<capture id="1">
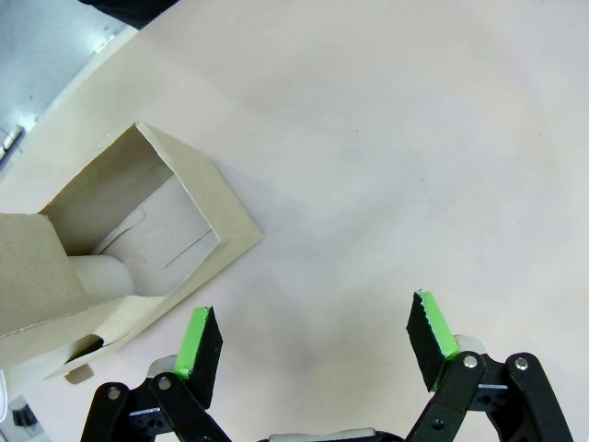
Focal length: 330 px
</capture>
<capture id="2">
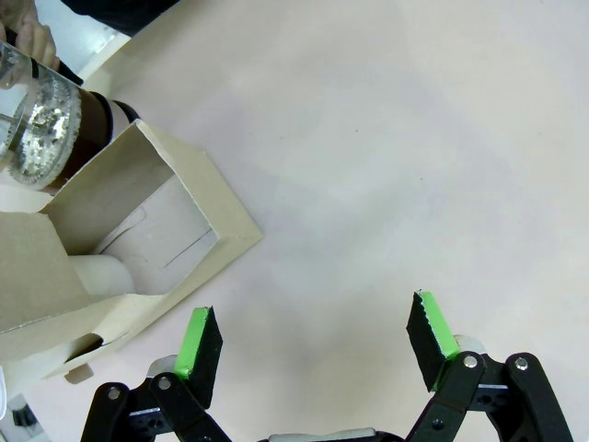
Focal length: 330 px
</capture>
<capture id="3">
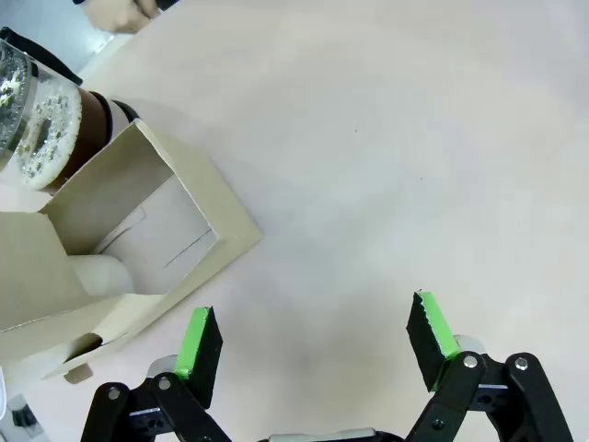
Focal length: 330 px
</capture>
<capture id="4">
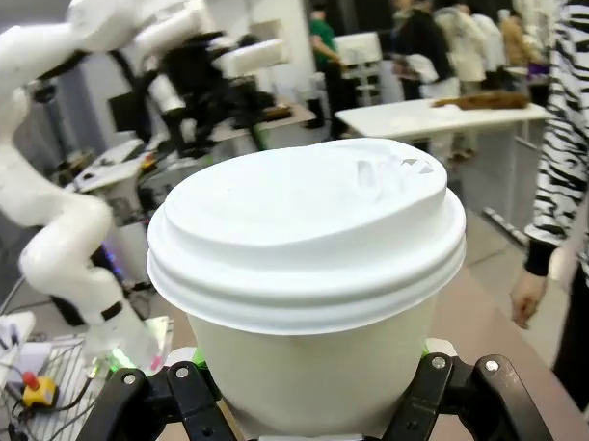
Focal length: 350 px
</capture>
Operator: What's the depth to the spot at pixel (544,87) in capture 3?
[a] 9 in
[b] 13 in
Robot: [a] 9 in
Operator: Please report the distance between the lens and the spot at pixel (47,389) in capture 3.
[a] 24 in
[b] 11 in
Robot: [b] 11 in
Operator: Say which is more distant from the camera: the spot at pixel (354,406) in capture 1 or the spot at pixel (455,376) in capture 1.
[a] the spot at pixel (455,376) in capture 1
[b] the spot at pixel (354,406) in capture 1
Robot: [b] the spot at pixel (354,406) in capture 1
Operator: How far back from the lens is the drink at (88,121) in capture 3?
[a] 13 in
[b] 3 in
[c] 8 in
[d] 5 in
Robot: [c] 8 in
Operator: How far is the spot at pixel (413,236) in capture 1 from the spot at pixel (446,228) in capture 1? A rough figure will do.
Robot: 1 in
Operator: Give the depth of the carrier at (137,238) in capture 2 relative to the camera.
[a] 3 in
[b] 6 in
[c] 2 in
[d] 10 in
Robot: [d] 10 in
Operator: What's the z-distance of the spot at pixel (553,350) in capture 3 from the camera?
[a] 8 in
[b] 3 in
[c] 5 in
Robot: [a] 8 in
